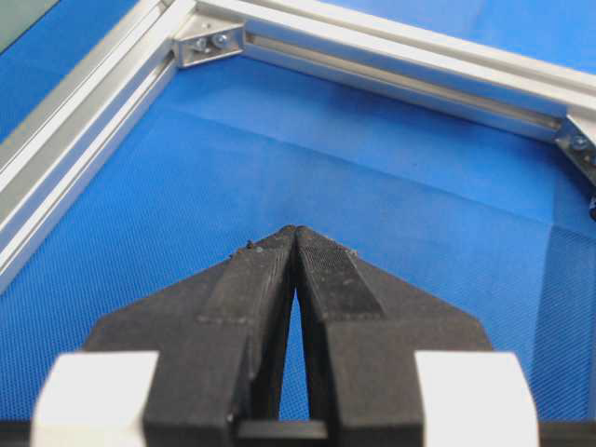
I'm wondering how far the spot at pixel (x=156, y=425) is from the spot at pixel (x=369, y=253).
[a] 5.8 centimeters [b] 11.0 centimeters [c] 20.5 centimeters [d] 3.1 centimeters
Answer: [c] 20.5 centimeters
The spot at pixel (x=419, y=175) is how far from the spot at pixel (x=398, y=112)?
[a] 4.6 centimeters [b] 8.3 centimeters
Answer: [a] 4.6 centimeters
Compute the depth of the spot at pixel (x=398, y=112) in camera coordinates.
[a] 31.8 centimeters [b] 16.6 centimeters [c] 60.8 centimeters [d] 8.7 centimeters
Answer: [a] 31.8 centimeters
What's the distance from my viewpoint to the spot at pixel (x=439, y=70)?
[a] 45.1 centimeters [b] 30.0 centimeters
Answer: [b] 30.0 centimeters
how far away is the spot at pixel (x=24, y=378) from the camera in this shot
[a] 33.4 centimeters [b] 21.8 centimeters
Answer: [b] 21.8 centimeters
